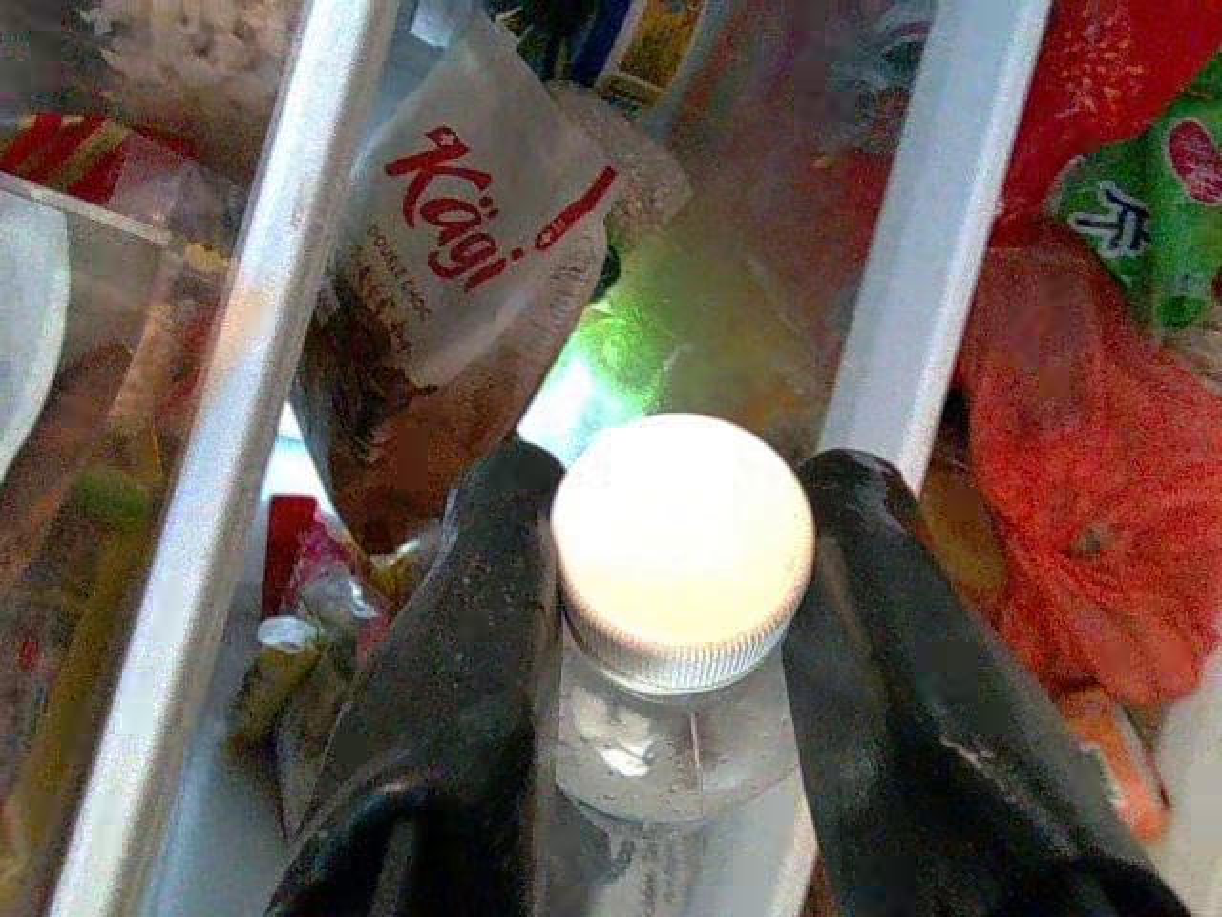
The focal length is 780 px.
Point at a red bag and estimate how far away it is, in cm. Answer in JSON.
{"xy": [1096, 434], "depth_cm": 27.1}
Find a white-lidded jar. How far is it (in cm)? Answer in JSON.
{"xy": [680, 516], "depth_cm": 8.0}
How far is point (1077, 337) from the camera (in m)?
0.27
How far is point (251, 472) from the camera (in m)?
0.14
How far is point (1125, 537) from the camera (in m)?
0.27
